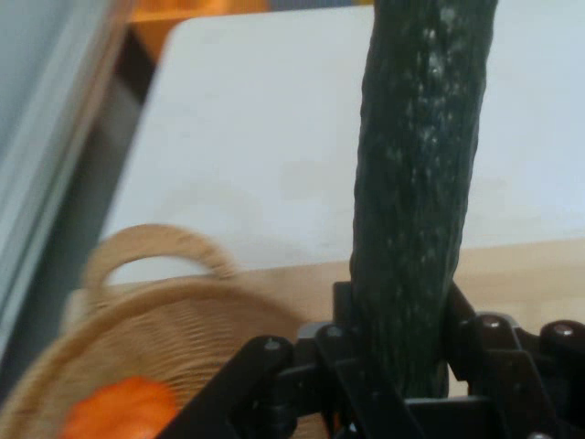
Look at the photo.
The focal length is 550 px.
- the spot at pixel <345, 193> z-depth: 475 millimeters
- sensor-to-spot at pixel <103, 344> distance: 414 millimeters
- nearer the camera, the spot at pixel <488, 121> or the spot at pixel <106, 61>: The spot at pixel <488, 121>
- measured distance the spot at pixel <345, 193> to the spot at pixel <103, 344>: 227 millimeters
